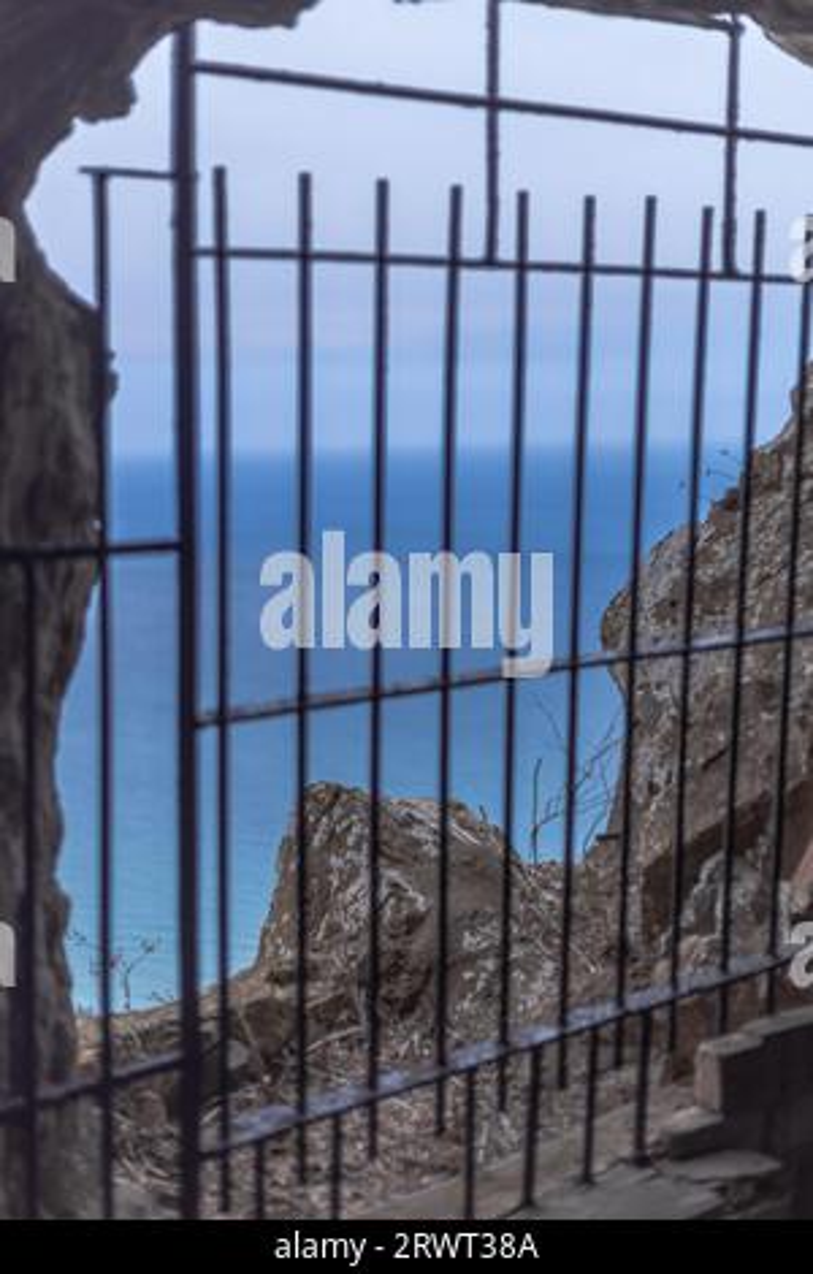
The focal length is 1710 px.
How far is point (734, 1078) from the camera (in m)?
3.715
